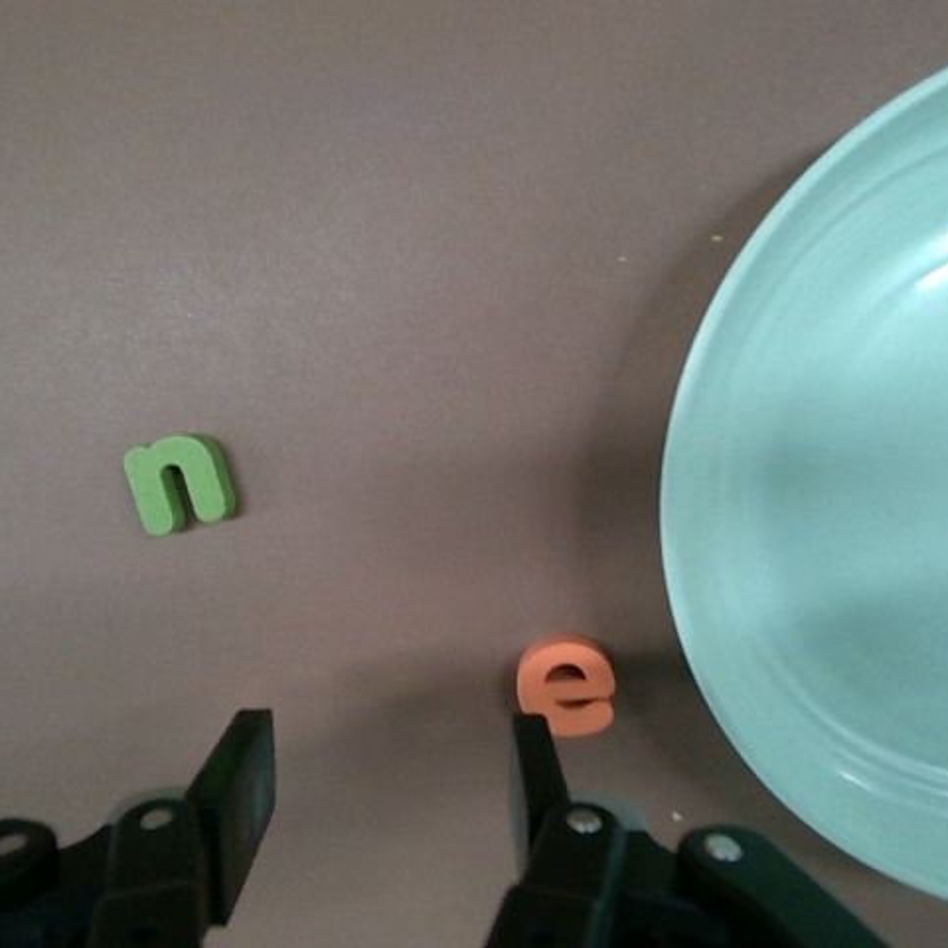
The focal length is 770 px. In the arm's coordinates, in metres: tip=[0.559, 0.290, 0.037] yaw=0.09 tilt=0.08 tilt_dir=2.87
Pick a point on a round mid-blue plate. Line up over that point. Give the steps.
Round mid-blue plate: at (868, 488)
Where the gripper would land: (415, 684)
Error right in the image ≈ 0.113 m
Error up in the image ≈ 0.054 m
Image right, in the arm's axes = (cos(yaw), sin(yaw)) = (cos(0.09), sin(0.09)) = (0.996, 0.090)
Image up, in the arm's axes = (-sin(yaw), cos(yaw)) = (-0.090, 0.996)
Move = error right × image right + error up × image up = 0.113 × (0.996, 0.090) + 0.054 × (-0.090, 0.996) = (0.108, 0.064) m
New position = tip + move = (0.559, 0.290) + (0.108, 0.064) = (0.667, 0.354) m
Distance to move = √(0.108² + 0.064²) = 0.126 m
Lined up before the move (within 0.02 m)? 0.126 ≥ 0.02, so no
